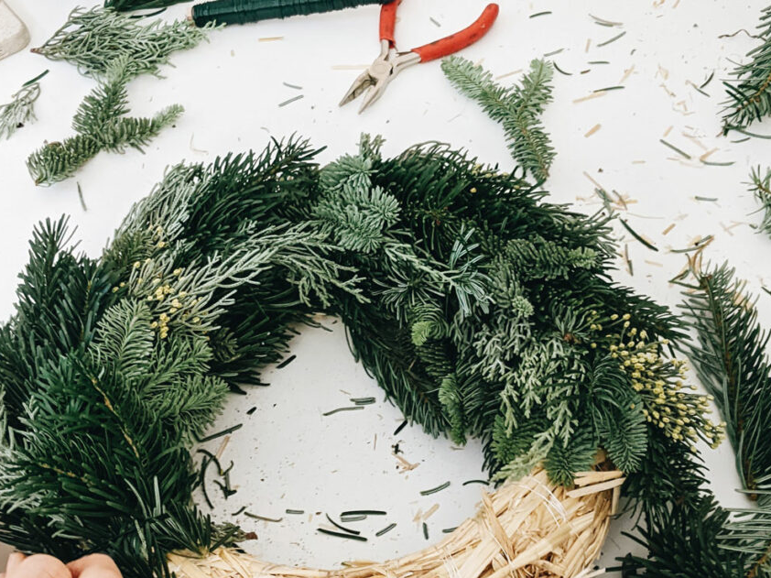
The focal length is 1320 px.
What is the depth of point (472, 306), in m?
0.642
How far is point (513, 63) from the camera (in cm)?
77.4
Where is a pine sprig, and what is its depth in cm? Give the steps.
Position in the image: (738, 372)
Edge pixels: (706, 268), (768, 471)
Size in pixels = sqrt((768 - 706)^2 + (471 - 268)^2) = 212 px
Actual size ≈ 10.7 cm
Depth = focal length * actual size / size in pixels = 1320 * 10.7 / 212 = 66.6 cm
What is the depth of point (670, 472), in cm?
63.2
